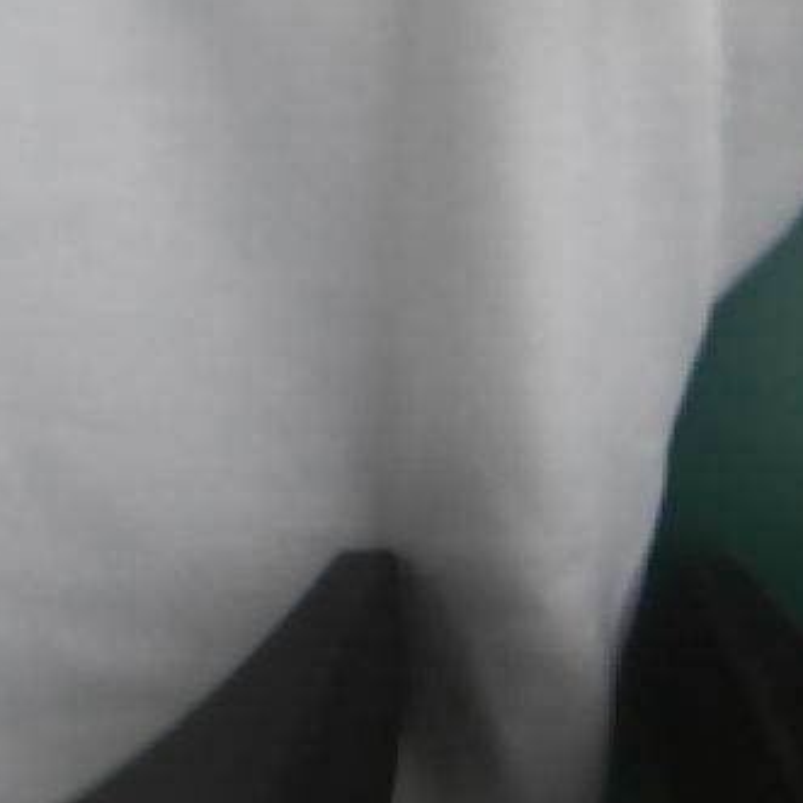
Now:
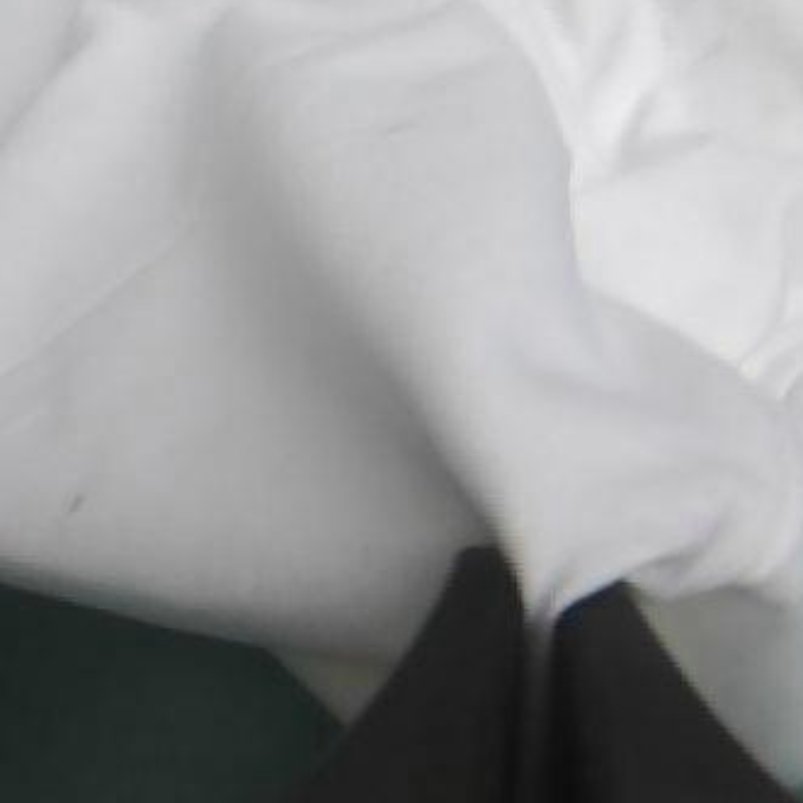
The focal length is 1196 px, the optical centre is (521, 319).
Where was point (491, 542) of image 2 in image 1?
moved
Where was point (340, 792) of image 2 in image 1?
on the gripper
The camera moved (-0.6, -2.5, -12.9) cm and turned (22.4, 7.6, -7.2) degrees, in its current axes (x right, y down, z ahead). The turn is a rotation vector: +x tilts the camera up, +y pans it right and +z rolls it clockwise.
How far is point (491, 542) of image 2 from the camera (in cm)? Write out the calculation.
Same point in image 1: it moved, so can't triangulate
Depth ≈ 13.2 cm
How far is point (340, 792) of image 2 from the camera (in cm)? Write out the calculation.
Same point in image 1: it moves with the camera, so can't triangulate
Depth ≈ 7.6 cm
